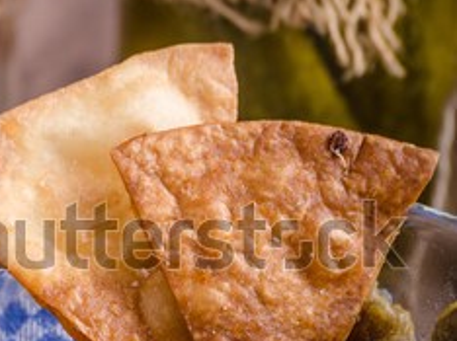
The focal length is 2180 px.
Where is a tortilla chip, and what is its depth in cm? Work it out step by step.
Pixel: (86, 174)
Endpoints: (71, 334), (110, 69)
Span in the image = √((110 − 71)² + (334 − 69)²) = 268 px
Real span ≈ 6.0 cm
Distance = focal length × real span ÷ span in the image = 2180 × 6.0 ÷ 268 = 48.8 cm
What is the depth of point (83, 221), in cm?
48.7
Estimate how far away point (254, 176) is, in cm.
48.1
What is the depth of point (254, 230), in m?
0.481
